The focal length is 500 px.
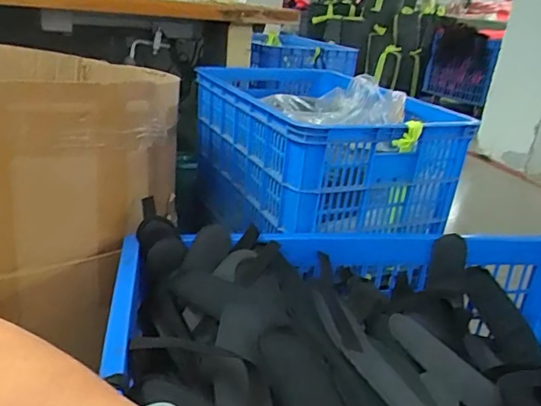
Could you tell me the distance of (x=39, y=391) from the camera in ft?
0.822

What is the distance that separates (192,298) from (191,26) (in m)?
0.801

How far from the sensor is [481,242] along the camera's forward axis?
36.60 inches

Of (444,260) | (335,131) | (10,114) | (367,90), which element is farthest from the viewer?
(367,90)

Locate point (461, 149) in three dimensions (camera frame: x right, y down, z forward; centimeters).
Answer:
(37.4, -10.5, 97.7)

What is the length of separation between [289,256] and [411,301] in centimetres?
23.9

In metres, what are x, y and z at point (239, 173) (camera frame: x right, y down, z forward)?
(-0.067, -0.063, 1.075)

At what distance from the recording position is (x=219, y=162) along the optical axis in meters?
1.160

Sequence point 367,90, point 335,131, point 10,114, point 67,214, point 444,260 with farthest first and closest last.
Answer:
point 367,90
point 444,260
point 335,131
point 67,214
point 10,114

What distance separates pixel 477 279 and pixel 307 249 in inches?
13.17

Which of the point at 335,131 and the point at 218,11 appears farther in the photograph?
the point at 218,11

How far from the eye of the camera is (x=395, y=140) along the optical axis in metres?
0.871

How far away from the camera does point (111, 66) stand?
1.115 meters

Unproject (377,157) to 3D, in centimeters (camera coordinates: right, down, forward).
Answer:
(19.6, -8.3, 91.3)

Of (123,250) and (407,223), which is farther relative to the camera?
(407,223)

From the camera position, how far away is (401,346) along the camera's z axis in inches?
28.23

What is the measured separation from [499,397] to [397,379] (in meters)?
0.172

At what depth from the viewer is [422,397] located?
2.091ft

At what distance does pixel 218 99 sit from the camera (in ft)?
3.764

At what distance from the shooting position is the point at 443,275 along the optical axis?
3.075 feet

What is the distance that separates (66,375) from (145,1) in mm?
1154

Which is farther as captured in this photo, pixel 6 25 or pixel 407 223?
pixel 6 25
